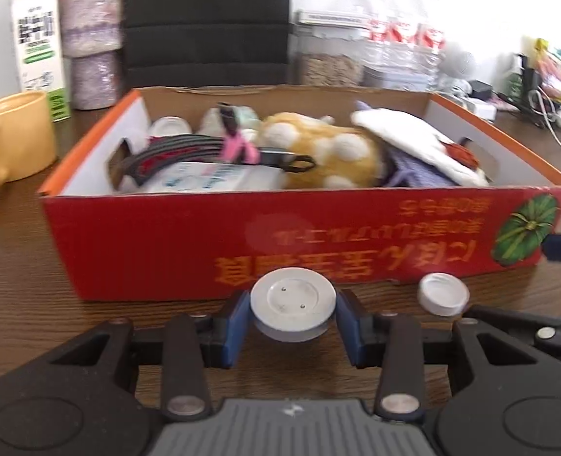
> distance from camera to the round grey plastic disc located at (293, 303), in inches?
5.8
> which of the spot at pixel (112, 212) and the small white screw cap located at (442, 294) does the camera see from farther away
small white screw cap located at (442, 294)
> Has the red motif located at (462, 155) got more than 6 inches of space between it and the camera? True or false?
true
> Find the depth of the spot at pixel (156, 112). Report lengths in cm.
34.7
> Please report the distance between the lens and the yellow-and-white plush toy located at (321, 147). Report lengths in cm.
24.9
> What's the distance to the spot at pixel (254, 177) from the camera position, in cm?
23.1
